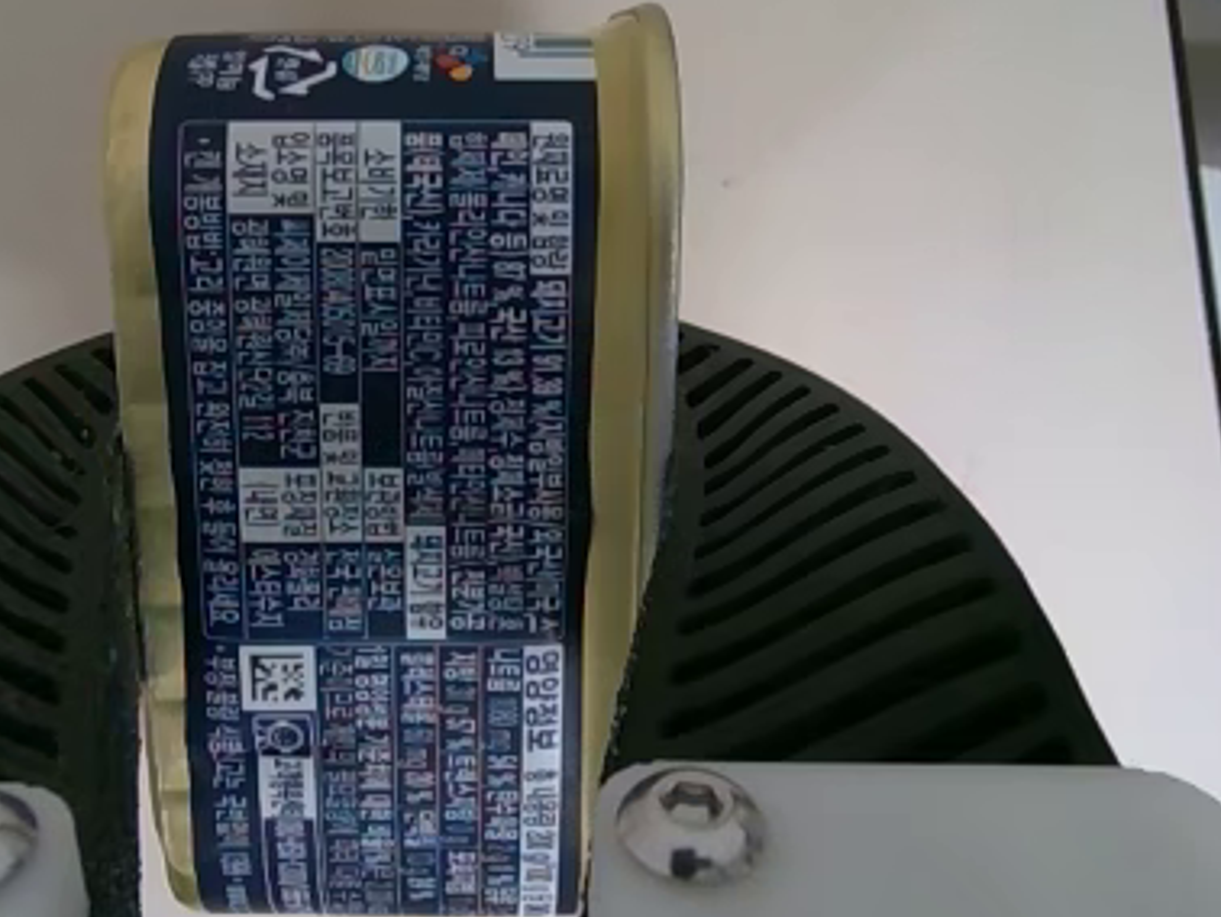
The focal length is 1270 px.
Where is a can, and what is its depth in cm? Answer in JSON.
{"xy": [392, 243], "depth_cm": 10.3}
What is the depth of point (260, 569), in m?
0.110
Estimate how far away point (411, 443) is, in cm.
10.7
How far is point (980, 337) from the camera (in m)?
0.198
